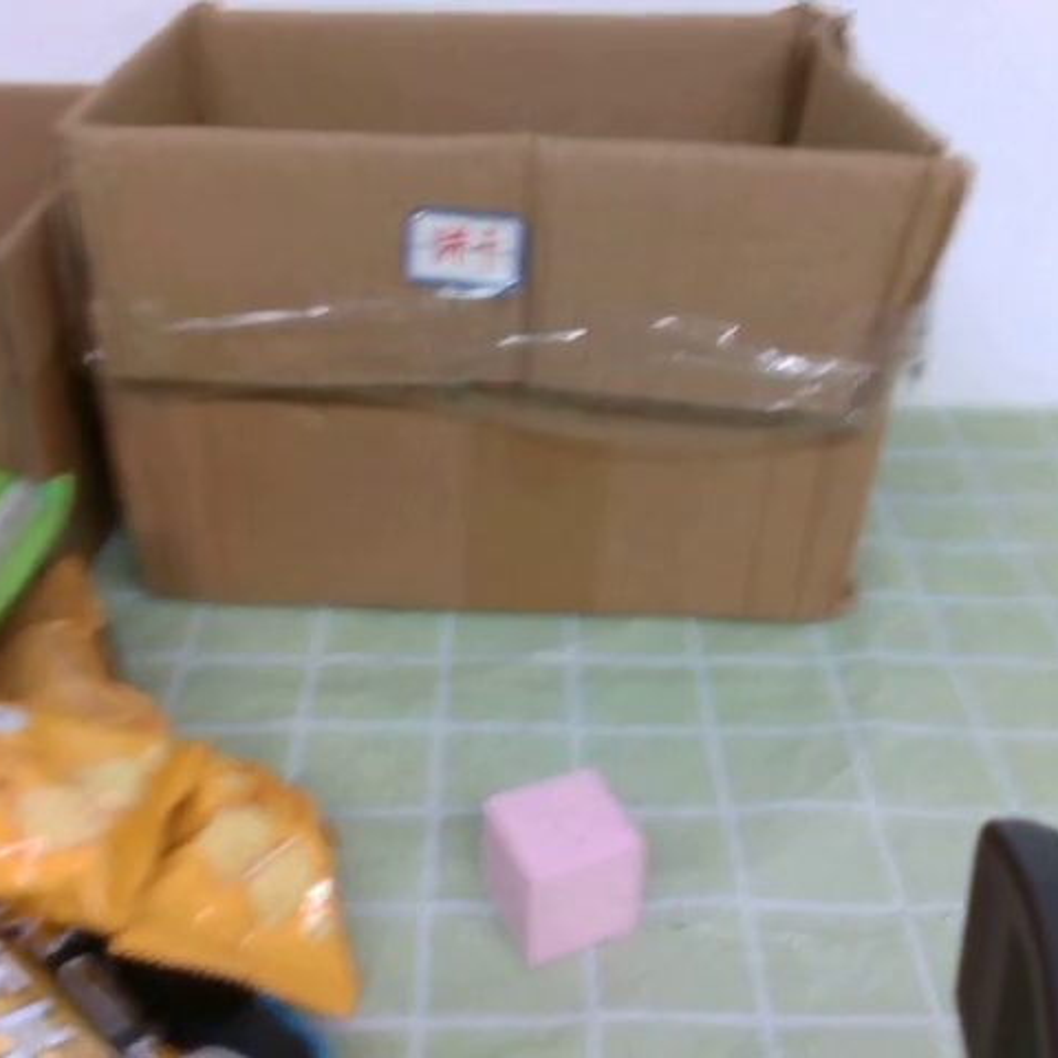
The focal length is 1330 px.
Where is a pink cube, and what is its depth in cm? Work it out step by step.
Position in the image: (565, 865)
Opposite edges: (536, 784), (594, 943)
Size in the image = sqrt((594 - 536)^2 + (943 - 784)^2) = 169 px
Actual size: about 4.8 cm
Distance from the camera = focal length * actual size / size in the image = 1330 * 4.8 / 169 = 37.8 cm
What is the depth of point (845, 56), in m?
0.535
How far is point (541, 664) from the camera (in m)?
0.485
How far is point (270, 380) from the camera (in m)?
0.469
